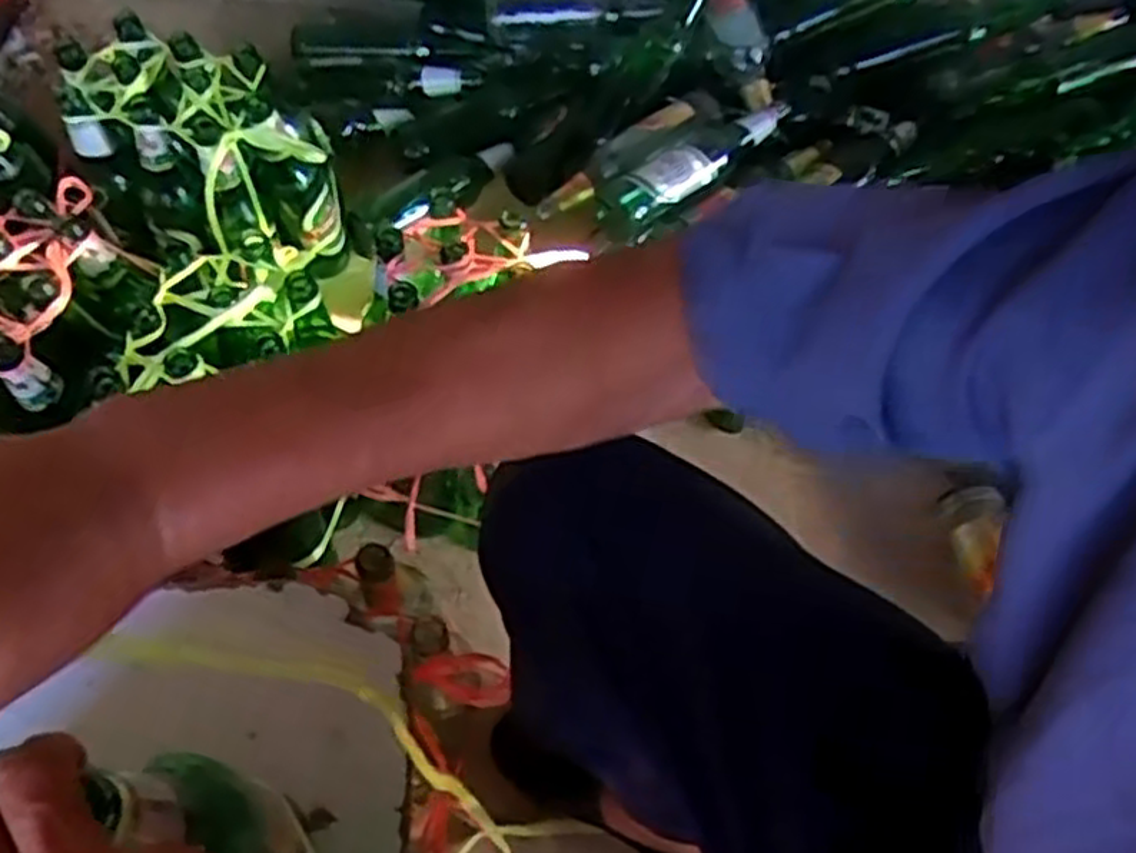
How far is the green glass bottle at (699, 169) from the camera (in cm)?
112.5
